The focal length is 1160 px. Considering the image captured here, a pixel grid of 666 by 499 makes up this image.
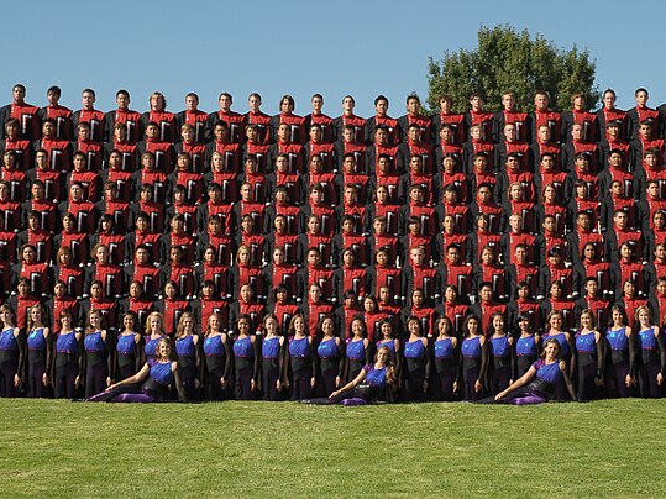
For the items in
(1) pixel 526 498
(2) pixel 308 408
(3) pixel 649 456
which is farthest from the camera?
(2) pixel 308 408

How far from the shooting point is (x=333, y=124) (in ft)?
47.5

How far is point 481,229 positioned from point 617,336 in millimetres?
1973

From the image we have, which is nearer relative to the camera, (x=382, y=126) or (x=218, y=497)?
(x=218, y=497)

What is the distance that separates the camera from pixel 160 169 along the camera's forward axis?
559 inches

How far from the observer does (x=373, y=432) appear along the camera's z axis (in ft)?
31.9

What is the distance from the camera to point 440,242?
535 inches

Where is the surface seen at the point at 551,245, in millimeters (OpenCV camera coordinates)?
(2533, -50, 13338)

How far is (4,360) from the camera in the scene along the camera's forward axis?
13.3 meters

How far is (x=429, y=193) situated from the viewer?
13.7 metres

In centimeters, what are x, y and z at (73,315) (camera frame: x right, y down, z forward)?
(-300, 76, 1344)

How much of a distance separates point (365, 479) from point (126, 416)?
173 inches

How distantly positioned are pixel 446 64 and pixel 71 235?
34183 mm

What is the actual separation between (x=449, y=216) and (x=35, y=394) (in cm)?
519

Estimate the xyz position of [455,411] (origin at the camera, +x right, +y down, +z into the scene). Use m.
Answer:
(1.23, 1.63, 11.60)

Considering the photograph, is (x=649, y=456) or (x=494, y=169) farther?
(x=494, y=169)

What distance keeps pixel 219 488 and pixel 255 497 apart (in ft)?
1.24

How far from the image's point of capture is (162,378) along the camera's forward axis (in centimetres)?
1273

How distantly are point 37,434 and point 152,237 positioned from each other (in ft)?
14.6

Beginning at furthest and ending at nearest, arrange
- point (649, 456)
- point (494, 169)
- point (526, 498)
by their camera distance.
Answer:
point (494, 169) → point (649, 456) → point (526, 498)

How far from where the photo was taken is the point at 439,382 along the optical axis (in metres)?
12.9

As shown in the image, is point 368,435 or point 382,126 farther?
point 382,126

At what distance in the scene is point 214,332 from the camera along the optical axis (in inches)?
508
